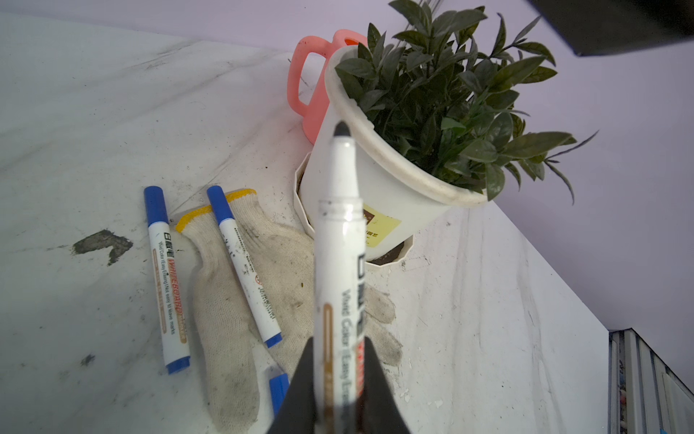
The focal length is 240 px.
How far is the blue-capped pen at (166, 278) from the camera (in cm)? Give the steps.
Physical size ≈ 13.6 cm
Opposite edges: (155, 186), (178, 371)
Apparent size = sqrt((178 - 155)^2 + (371 - 186)^2) = 186 px
Distance = focal length * physical size / apparent size = 240 * 13.6 / 186 = 17.5 cm
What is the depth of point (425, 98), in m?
0.168
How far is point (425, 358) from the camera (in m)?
0.247
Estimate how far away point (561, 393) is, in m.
0.303
